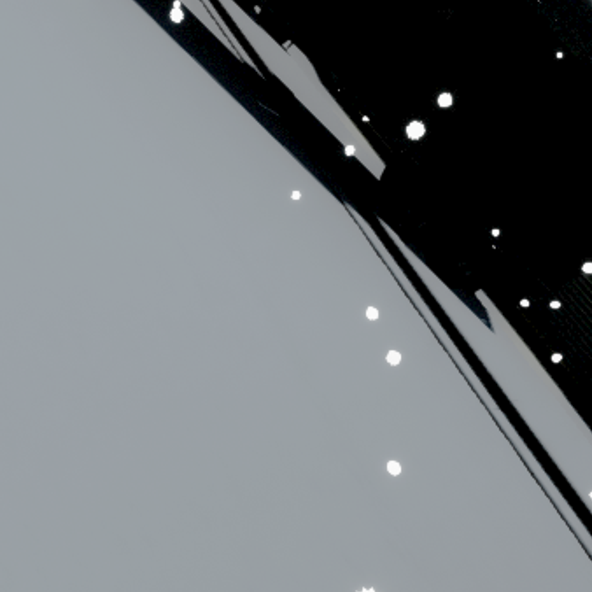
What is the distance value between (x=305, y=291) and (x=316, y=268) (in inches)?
32.0

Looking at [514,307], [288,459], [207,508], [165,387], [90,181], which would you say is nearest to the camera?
[207,508]

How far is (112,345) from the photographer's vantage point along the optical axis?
369cm

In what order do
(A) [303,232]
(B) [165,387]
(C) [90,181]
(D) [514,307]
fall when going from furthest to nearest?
(D) [514,307] → (A) [303,232] → (C) [90,181] → (B) [165,387]

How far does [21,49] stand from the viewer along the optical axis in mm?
5463

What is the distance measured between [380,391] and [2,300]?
14.2 feet

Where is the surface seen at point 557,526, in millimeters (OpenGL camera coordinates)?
(3298, -2978, -7743)

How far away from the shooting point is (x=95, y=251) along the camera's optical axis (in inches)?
166

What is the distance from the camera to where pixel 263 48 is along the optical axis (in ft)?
44.8

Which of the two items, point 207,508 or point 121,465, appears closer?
point 121,465

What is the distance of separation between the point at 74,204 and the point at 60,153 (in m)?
0.66

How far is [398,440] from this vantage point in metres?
5.97

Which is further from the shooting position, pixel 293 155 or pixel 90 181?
pixel 293 155

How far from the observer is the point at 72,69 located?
19.7 feet

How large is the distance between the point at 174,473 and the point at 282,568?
0.94 meters

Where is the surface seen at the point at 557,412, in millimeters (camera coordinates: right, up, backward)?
(4526, -2074, -10678)

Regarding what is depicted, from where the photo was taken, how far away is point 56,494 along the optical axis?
8.87ft

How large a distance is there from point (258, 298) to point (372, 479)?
201cm

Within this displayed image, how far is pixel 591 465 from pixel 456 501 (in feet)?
16.5

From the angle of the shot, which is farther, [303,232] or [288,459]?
[303,232]

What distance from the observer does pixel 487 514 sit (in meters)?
6.40

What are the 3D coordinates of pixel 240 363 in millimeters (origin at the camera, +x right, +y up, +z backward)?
(-493, -573, -4726)

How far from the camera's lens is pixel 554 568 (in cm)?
678
